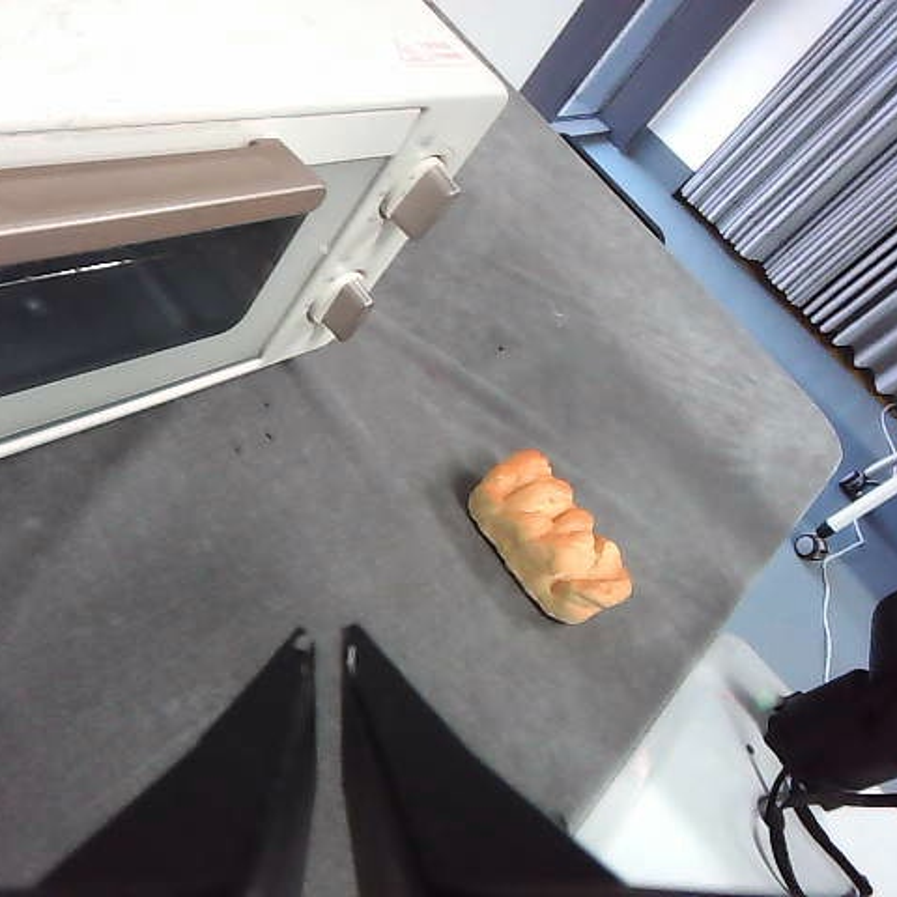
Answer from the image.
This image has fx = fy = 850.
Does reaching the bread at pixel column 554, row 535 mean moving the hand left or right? right
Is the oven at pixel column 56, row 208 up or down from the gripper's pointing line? up
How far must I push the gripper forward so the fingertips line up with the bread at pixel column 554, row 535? 33.0 centimeters
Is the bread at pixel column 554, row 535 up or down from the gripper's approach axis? down
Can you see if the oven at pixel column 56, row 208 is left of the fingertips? yep
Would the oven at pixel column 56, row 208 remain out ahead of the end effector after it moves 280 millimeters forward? nope
